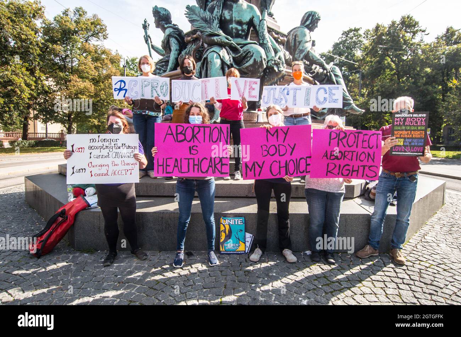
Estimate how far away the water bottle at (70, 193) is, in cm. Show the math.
Endpoints: (70, 184), (71, 201)
Actual size ≈ 29.1 cm
Apparent size = √((71 − 70)² + (201 − 184)²) = 17 px
Focal length ≈ 250 px
Depth = focal length × actual size ÷ apparent size = 250 × 29.1 ÷ 17 = 427.9 cm
